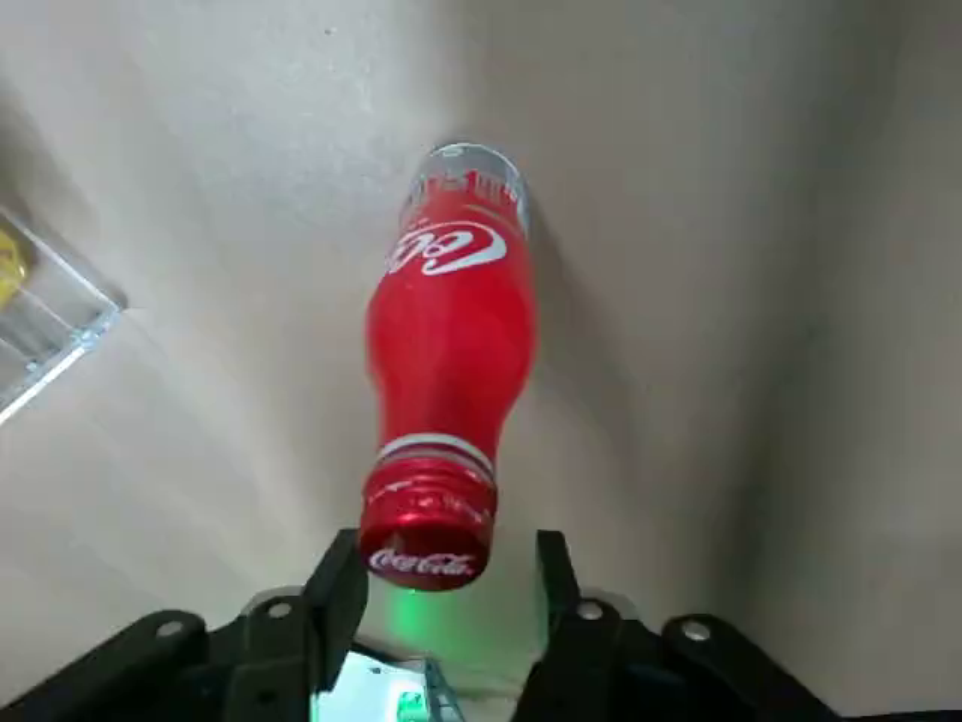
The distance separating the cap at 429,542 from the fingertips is 2 inches.
